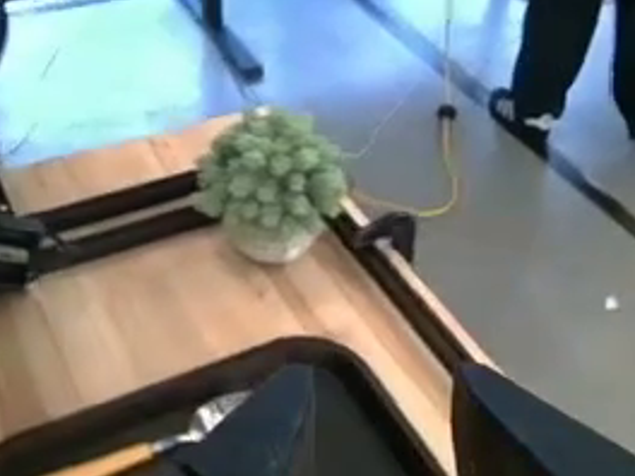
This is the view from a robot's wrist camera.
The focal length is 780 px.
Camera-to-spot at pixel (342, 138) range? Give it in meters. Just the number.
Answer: 2.50
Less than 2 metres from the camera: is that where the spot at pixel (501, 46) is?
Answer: No
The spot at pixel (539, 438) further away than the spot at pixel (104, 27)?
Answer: No
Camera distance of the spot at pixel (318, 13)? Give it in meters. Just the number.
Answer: 3.13
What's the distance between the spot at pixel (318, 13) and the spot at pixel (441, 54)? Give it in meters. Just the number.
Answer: 0.54
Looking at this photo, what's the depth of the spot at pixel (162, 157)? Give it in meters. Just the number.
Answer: 0.93
